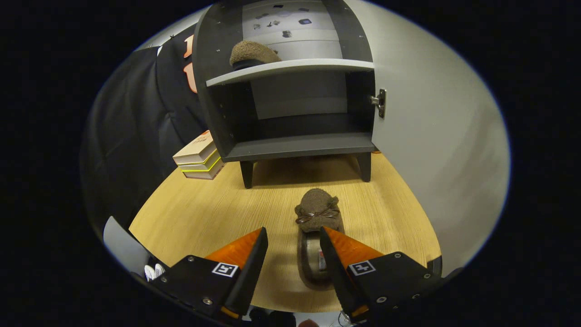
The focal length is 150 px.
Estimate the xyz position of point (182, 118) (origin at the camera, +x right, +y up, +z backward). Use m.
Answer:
(-0.695, 0.363, -0.680)

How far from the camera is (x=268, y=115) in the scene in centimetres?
50.4

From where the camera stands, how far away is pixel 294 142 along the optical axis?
321 mm

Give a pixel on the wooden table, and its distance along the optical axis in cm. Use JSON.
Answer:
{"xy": [204, 213], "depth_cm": 31.4}

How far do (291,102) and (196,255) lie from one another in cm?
57.8

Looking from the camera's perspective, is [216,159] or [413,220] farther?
[216,159]

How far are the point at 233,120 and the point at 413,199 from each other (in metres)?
0.505

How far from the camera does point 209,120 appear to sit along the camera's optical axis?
0.816 ft

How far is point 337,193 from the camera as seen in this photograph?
0.330m

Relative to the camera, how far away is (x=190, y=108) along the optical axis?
0.651 metres

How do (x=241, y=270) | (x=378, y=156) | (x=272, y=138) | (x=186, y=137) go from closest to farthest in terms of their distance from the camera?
(x=241, y=270)
(x=272, y=138)
(x=378, y=156)
(x=186, y=137)

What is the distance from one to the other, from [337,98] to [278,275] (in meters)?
0.580

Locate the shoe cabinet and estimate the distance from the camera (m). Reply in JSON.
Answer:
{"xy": [290, 91], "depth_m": 0.441}

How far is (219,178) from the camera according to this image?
0.432 m

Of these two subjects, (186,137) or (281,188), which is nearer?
(281,188)

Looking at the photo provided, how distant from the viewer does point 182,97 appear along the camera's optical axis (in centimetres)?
59.3

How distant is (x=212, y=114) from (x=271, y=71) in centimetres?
15.3

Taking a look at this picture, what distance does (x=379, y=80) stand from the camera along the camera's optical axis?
0.571 ft

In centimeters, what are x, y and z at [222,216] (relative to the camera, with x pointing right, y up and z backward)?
(-16.8, -12.6, -30.5)
